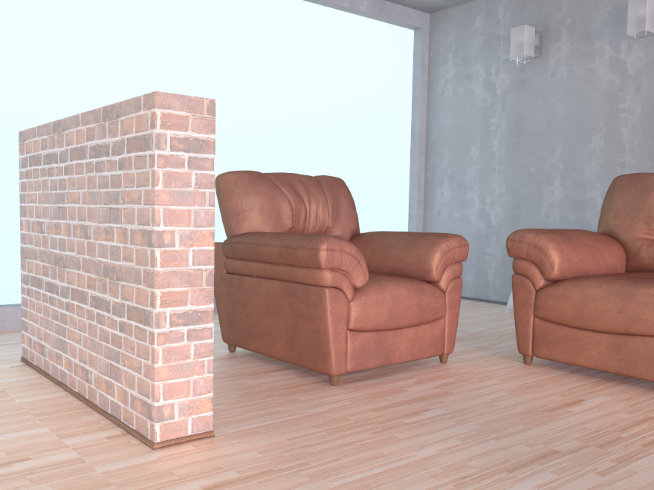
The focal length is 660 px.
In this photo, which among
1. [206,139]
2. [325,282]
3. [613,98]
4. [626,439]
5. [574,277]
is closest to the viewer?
[206,139]

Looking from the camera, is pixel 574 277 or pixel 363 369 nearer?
pixel 363 369

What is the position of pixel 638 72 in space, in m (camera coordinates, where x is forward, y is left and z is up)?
(4.49, -2.08, 1.15)

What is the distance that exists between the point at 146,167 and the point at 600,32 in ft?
12.7

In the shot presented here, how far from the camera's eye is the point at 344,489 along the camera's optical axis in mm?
1699

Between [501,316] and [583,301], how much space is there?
70.6 inches

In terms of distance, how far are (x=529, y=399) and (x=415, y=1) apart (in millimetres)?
3946

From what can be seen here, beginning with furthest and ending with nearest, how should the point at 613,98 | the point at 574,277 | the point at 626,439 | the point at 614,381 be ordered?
1. the point at 613,98
2. the point at 574,277
3. the point at 614,381
4. the point at 626,439

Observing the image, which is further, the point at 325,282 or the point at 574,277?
the point at 574,277

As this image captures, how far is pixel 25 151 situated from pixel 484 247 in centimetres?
370

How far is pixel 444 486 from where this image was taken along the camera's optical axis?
1.74 meters

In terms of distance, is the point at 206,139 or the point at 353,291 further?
the point at 353,291

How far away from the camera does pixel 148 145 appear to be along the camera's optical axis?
194 cm

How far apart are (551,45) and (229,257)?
321cm

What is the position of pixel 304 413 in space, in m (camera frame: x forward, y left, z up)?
(2.33, 0.08, -0.60)

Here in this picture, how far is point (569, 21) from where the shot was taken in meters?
4.86

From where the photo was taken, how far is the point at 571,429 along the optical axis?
7.35 ft

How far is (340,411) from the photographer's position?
93.2 inches

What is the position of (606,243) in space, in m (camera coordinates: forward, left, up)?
(3.41, -1.43, 0.01)

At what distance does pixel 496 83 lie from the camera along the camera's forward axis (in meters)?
5.35

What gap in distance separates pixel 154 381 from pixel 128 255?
16.1 inches

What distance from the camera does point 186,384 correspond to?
200cm

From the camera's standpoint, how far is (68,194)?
2.48m
